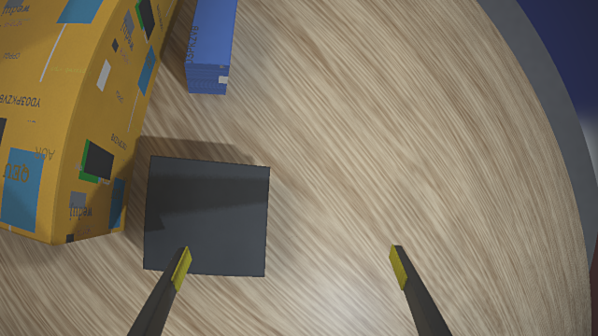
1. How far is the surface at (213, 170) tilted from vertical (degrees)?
90
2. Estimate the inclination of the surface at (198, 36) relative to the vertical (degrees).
90
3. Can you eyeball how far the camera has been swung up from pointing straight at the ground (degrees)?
20
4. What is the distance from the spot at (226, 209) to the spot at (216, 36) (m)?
0.094
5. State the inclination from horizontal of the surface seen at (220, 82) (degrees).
90
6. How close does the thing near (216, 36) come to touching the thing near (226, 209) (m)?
0.048
